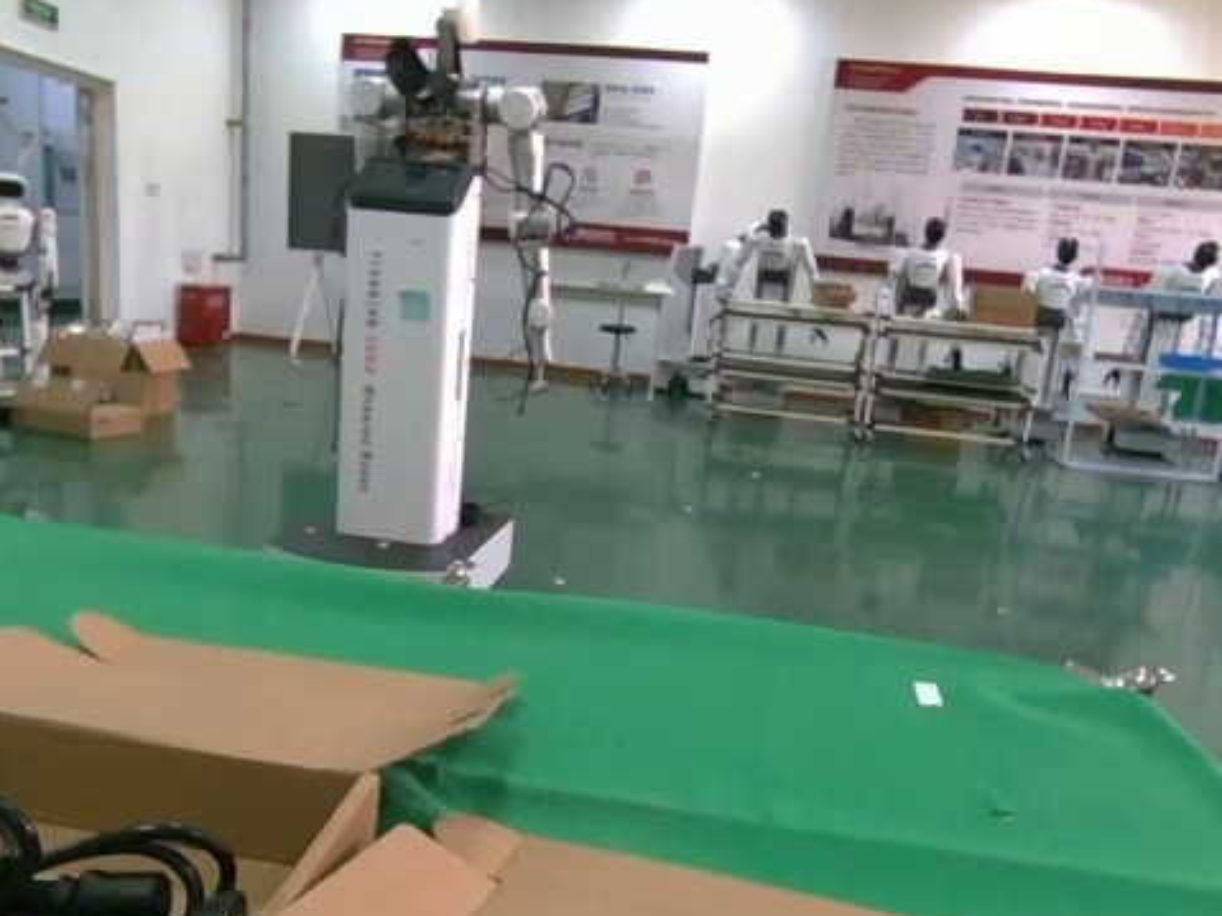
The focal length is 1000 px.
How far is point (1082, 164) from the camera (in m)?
5.976
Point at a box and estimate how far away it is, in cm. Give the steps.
Position in the image: (996, 307)
Edge pixels: (971, 302), (1035, 311)
Span in pixels = √((1035 − 971)² + (311 − 302)²) = 65 px
Physical span ≈ 34.8 cm
Distance = focal length × physical span ÷ span in pixels = 1000 × 34.8 ÷ 65 = 535.4 cm
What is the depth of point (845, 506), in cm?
452.1
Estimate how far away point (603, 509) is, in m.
4.194
